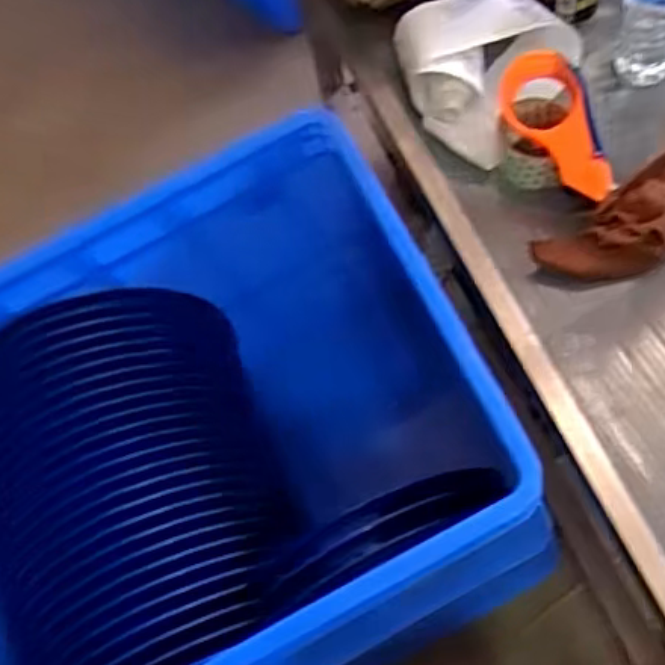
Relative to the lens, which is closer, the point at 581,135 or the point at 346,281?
the point at 581,135

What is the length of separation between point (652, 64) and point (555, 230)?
0.733 ft

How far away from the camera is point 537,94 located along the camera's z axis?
886 millimetres

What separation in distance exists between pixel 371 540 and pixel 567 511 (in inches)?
16.34

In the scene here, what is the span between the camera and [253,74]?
202.8cm

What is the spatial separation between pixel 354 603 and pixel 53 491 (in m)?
0.407

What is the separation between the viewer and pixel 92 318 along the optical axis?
1.031m

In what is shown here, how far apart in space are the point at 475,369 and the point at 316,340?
482 mm

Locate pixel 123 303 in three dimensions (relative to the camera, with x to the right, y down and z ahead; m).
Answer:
(-0.228, -0.031, 1.030)

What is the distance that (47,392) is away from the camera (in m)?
1.018

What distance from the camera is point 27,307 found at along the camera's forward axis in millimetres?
1013

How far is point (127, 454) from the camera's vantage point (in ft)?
3.241

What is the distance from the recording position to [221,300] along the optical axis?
3.749 feet

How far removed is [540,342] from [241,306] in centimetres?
47.6

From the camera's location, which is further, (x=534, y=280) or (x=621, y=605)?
(x=621, y=605)

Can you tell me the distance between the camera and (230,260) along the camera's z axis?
42.94 inches

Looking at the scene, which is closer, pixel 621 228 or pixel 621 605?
pixel 621 228

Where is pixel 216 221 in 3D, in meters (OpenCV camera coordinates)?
(-0.125, -0.124, 1.021)

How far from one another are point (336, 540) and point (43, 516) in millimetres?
350

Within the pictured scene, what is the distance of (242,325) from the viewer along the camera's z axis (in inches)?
46.84

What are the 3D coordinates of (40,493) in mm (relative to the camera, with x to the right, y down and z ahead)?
(-307, 175, 987)
